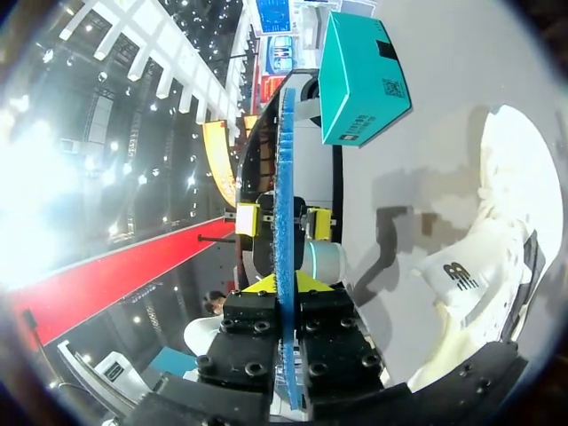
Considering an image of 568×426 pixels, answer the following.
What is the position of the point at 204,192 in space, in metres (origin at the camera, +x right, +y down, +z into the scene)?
(-2.986, -0.471, 6.436)

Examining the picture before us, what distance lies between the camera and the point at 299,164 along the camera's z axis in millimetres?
2537

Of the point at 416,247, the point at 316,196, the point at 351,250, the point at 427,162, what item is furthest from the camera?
the point at 316,196

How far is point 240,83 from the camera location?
6418 mm

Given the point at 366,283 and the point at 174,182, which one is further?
the point at 174,182

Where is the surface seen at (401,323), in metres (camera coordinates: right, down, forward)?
(0.258, 0.264, 0.298)

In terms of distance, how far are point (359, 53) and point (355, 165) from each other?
1.583 feet

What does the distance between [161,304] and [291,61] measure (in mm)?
9622

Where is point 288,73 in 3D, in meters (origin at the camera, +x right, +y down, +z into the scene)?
(0.046, -2.107, 2.477)

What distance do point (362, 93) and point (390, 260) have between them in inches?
15.33

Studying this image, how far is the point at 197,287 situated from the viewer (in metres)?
5.974

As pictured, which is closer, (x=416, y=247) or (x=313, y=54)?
(x=416, y=247)

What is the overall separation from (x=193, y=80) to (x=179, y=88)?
0.675 meters

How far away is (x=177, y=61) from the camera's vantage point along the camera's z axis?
4261mm

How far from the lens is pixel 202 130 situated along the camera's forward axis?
6.129 m

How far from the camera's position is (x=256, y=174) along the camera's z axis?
2.739m

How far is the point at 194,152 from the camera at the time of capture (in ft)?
19.346

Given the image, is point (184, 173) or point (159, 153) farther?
point (184, 173)

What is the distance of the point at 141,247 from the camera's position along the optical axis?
3908mm

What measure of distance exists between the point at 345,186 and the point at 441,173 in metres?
0.658

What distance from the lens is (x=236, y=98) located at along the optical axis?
21.305 ft

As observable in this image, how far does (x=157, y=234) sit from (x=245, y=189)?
4.039m

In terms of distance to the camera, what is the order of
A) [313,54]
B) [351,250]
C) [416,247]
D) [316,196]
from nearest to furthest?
[416,247] → [351,250] → [316,196] → [313,54]
